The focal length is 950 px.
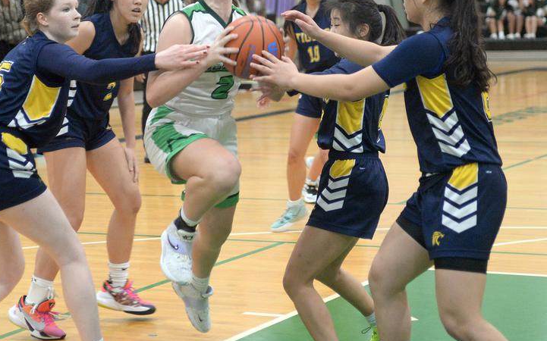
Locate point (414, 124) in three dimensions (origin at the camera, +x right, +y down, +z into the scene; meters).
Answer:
(0.50, -0.16, 3.37)

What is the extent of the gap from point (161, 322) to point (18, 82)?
163 centimetres

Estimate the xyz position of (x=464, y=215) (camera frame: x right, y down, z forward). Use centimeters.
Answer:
(64, 15, 322)

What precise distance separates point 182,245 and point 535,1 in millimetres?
20467

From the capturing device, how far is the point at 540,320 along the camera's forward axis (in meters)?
4.60

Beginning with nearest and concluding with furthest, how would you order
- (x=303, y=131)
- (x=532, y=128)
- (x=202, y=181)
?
(x=202, y=181) → (x=303, y=131) → (x=532, y=128)

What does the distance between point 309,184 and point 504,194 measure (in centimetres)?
462

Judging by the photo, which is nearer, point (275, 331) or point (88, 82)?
point (88, 82)

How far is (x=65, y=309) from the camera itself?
16.4 ft

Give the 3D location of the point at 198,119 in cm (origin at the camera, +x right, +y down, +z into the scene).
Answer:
(-34, -23, 429)

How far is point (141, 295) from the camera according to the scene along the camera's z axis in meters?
5.21

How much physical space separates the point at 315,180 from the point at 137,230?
1675mm

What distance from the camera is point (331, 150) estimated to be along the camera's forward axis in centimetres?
408

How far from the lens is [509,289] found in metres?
5.15

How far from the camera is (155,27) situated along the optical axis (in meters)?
10.1

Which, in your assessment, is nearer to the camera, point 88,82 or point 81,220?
point 88,82

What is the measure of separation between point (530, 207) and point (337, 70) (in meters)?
3.92

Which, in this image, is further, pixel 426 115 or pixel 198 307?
pixel 198 307

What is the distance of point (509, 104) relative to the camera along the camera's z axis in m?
14.7

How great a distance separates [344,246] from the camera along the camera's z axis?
3935 millimetres

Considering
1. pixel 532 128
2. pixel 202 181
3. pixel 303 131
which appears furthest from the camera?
pixel 532 128

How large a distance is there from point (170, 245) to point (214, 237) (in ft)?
0.67

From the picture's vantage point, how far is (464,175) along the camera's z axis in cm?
325
